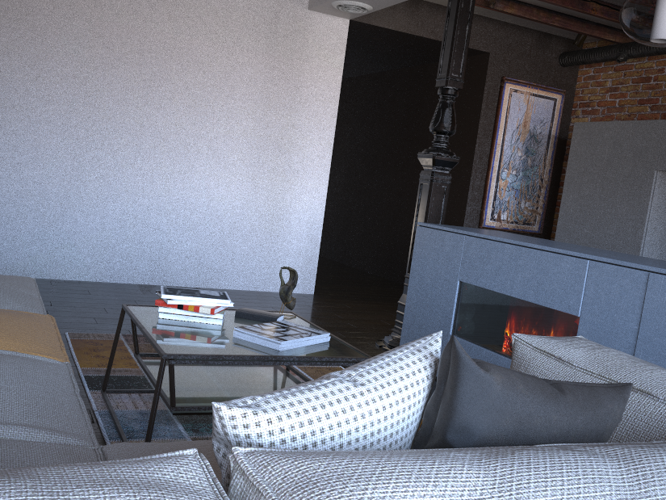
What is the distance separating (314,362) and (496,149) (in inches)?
198

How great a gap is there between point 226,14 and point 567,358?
4.69 meters

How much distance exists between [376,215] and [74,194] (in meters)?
4.02

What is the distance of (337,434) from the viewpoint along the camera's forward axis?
3.35ft

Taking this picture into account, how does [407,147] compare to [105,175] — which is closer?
[105,175]

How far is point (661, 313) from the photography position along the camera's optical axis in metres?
2.74

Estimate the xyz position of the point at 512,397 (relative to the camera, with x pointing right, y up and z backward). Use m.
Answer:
(0.28, -0.24, -1.15)

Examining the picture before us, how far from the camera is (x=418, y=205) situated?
463 cm

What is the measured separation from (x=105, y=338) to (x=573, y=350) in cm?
273

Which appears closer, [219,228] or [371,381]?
[371,381]

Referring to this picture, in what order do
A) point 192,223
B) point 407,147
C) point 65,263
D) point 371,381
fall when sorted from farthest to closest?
point 407,147, point 192,223, point 65,263, point 371,381

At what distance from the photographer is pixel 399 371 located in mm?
1155

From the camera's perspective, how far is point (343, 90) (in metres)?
9.66

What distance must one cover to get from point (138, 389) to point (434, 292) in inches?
71.1

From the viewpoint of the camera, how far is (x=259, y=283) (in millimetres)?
6198

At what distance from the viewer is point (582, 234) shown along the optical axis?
20.4 feet

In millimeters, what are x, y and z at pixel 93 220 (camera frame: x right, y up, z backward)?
(-1871, 227, -5528)

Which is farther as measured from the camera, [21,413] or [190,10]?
[190,10]

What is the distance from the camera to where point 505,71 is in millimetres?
6998

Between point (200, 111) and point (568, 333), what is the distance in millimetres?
3659

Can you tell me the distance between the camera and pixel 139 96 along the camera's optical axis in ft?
18.2

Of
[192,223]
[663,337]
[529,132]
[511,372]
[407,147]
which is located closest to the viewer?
[511,372]

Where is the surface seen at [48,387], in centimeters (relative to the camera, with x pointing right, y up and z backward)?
(-74, -36, -182)
